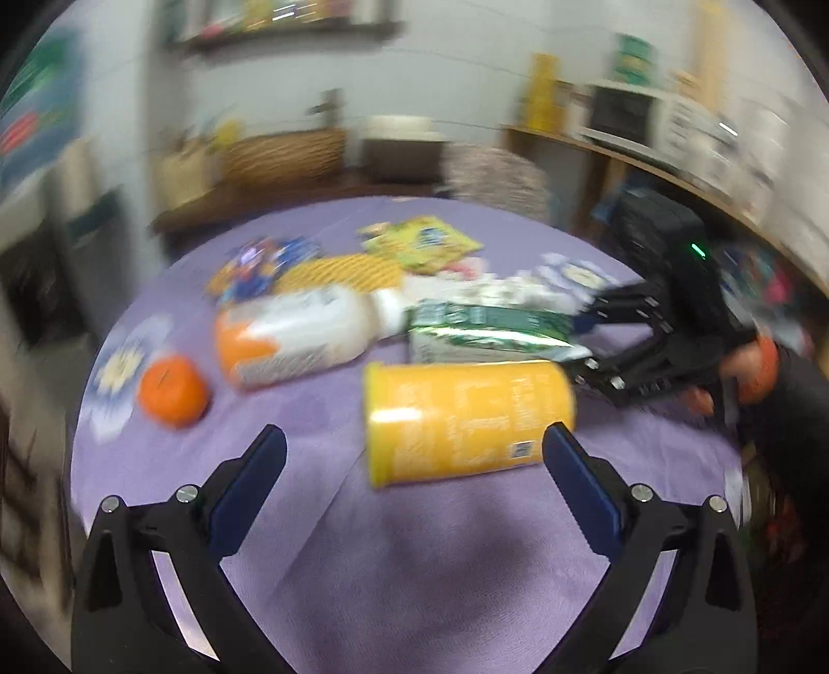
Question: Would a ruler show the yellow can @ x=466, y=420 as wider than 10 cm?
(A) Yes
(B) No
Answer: B

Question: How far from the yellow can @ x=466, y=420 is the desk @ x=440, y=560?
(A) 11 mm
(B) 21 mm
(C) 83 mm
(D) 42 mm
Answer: C

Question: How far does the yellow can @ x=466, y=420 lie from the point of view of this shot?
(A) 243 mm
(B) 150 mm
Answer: B

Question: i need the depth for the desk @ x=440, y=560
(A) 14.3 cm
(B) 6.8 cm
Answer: A

